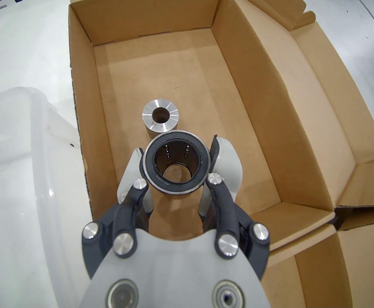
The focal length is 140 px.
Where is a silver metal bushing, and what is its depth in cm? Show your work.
Pixel: (161, 118)
Edge pixels: (144, 122), (177, 109)
Apparent size = √((177 - 144)² + (122 - 109)²) = 35 px
Physical size ≈ 3.6 cm
Distance from the camera = focal length × physical size / apparent size = 140 × 3.6 / 35 = 14.4 cm
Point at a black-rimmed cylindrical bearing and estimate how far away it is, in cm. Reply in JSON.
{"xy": [176, 166], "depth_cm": 18.1}
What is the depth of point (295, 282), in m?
0.161
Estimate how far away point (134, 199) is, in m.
0.078
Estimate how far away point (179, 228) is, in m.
0.165
